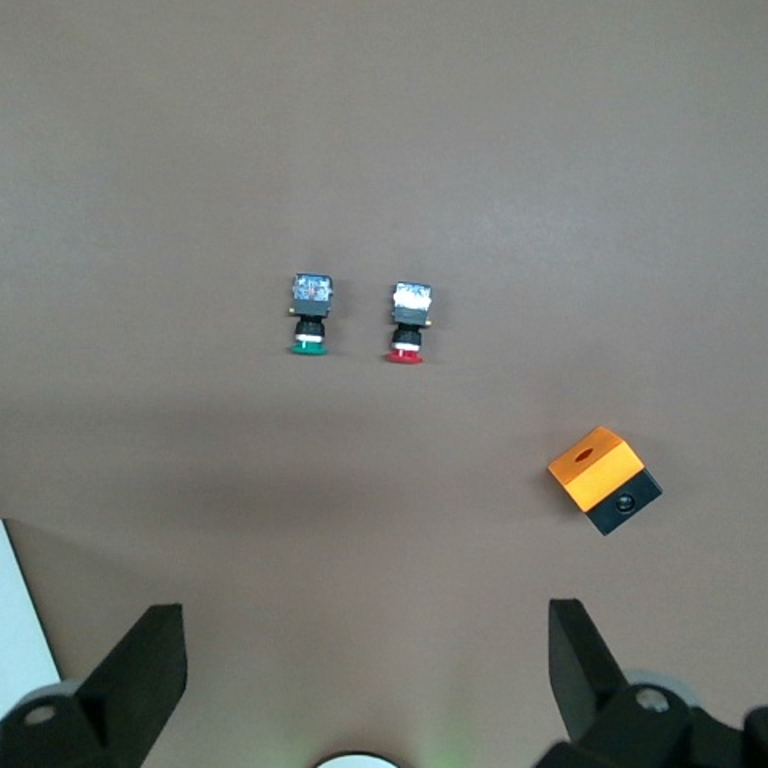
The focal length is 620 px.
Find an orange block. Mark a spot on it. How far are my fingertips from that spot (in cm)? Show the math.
Where the fingertips would meet: at (367, 611), depth ≈ 16.4 cm
Orange block: at (599, 464), depth ≈ 58.0 cm
Forward = object depth − fingertip depth = 58.0 − 16.4 = 41.6 cm
Right of the fingertips ≈ 18.9 cm
Down from the fingertips ≈ 1.4 cm
Straight-line distance = √(forward² + right² + down²) = √(41.6² + 18.9² + 1.4²) = 45.7 cm
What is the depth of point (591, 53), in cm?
59.8
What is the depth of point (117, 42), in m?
0.598
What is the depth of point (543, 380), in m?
0.644
